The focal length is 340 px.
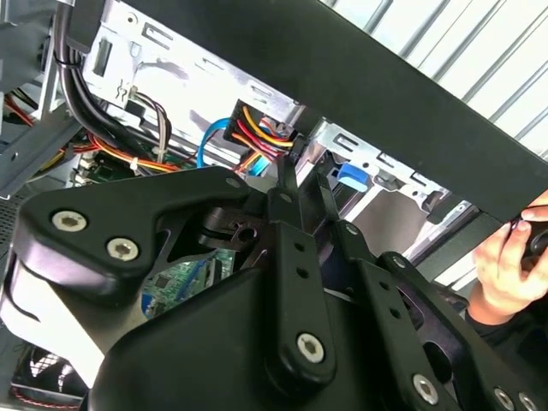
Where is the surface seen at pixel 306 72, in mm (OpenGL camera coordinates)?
(13, 52, -135)

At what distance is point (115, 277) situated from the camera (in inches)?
2.52

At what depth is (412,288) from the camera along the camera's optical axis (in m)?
0.110

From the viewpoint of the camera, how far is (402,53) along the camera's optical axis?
293mm

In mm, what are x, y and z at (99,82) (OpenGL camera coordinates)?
(-127, 89, -246)

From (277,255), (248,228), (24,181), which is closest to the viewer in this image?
(277,255)

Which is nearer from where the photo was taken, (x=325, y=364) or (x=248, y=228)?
(x=325, y=364)

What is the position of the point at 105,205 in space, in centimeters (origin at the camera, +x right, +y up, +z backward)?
(-3.8, 0.0, -7.6)

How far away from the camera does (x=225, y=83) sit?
0.140 metres

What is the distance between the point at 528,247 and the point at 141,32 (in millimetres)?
438

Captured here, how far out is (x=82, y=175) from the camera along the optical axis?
0.322m

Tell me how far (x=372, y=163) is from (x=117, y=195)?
12.1cm

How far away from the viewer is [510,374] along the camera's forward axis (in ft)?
0.282

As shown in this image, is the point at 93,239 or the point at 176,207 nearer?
the point at 93,239

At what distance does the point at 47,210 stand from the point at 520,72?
0.379m

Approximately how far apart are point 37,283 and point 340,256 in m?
0.083

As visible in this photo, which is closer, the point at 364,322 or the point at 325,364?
the point at 325,364

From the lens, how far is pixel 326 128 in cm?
15.3

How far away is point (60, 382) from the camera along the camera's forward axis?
34.6cm

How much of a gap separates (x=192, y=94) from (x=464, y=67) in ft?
0.813

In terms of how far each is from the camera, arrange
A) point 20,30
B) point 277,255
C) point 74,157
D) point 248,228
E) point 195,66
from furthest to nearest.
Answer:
1. point 74,157
2. point 20,30
3. point 195,66
4. point 248,228
5. point 277,255

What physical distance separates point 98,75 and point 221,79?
0.154m

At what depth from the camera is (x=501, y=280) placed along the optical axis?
41.1 cm
